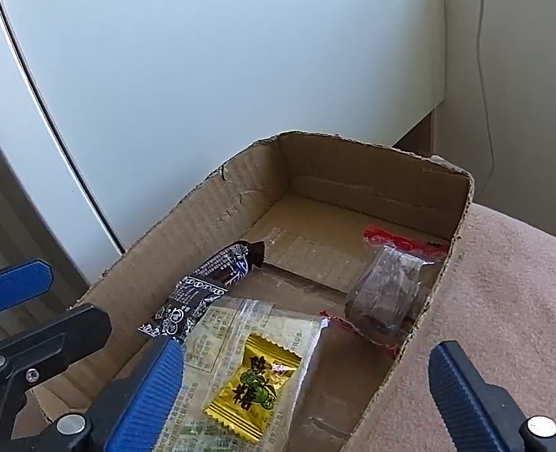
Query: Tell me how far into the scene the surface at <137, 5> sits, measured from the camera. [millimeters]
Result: Around 257mm.
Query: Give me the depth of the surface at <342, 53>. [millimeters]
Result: Around 446mm.
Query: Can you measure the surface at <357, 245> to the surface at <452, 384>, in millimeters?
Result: Around 201mm.
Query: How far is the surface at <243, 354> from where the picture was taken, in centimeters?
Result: Around 18.8cm.
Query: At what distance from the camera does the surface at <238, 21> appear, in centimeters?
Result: Around 32.9cm.
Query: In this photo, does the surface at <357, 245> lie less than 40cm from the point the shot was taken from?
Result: Yep.
